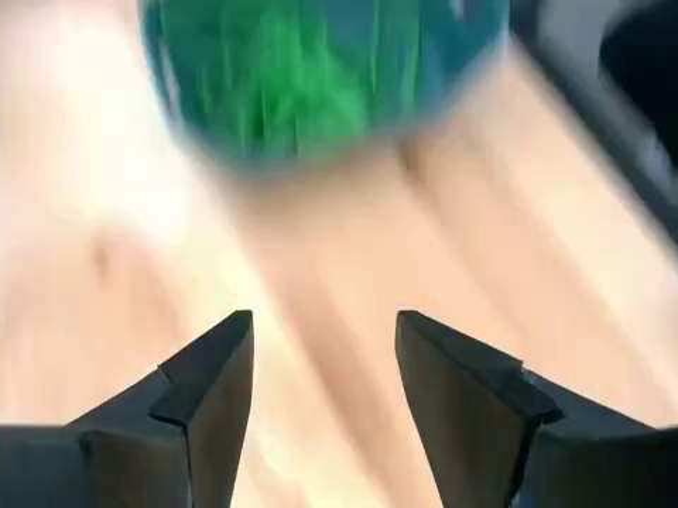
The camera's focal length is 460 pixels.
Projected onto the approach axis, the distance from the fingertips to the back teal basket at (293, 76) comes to 15.8 cm.
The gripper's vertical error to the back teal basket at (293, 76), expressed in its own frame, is 6.3 cm up.
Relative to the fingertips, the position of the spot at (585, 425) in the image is lower.
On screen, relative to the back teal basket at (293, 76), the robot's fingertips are lower.
